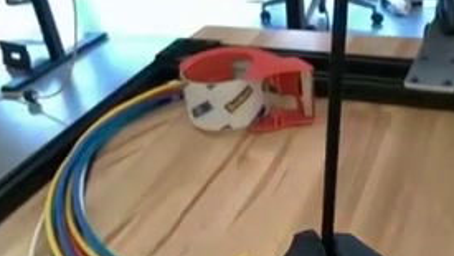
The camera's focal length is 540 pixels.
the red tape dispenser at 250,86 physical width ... 8.2 centimeters.
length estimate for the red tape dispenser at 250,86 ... 12.5 centimeters.
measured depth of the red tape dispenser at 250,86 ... 51.3 centimeters.
